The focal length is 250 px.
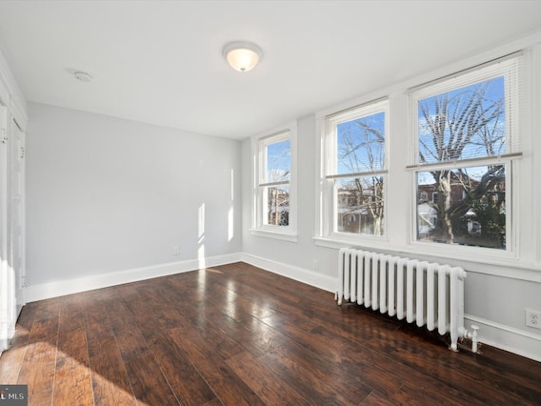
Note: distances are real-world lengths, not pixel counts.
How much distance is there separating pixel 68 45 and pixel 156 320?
259 cm

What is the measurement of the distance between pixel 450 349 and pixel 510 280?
0.73 metres

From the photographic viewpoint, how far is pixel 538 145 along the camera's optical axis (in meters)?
1.93

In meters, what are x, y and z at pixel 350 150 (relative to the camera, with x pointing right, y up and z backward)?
(1.05, 0.69, -3.31)

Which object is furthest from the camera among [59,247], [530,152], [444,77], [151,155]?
[151,155]

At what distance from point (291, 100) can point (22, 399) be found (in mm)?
3483

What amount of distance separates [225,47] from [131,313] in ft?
9.21

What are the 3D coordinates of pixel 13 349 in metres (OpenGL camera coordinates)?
(-2.11, -1.20, -2.02)

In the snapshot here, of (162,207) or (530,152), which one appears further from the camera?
(162,207)

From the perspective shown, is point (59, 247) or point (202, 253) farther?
point (202, 253)

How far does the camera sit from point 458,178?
7.84 feet

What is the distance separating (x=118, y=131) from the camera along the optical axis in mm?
3651

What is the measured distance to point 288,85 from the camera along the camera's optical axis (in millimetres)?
2756

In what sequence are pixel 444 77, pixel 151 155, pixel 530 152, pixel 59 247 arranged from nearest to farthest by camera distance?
pixel 530 152 < pixel 444 77 < pixel 59 247 < pixel 151 155

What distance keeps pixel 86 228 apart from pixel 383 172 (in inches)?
154

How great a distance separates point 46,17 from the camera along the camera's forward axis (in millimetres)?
1729

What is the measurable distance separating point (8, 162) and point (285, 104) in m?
2.89

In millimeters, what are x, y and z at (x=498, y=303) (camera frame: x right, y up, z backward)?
(1890, -834, -2108)

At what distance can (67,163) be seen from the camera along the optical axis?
10.7 feet

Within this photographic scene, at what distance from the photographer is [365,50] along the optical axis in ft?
7.08

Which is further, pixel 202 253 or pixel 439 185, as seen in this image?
pixel 202 253

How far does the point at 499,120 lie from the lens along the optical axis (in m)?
2.16

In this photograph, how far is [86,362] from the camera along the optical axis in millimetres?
1860
